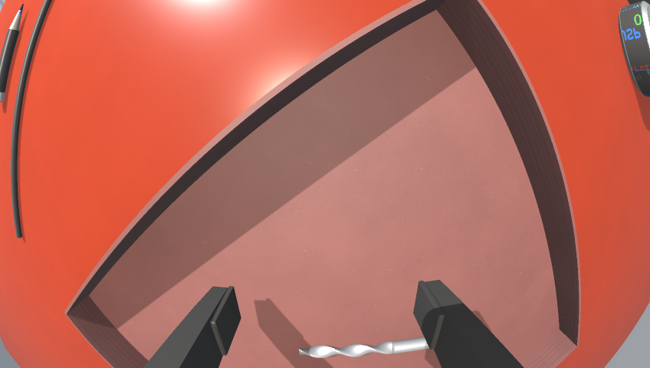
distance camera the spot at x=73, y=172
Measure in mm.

102 millimeters.

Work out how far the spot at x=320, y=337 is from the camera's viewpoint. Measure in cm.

11.8 centimeters.

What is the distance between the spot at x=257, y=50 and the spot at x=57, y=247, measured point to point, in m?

0.195 meters.

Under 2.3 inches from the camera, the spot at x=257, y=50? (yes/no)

No.

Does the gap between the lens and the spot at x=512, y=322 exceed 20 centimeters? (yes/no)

No.

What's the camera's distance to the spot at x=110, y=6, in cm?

8.5 centimeters.

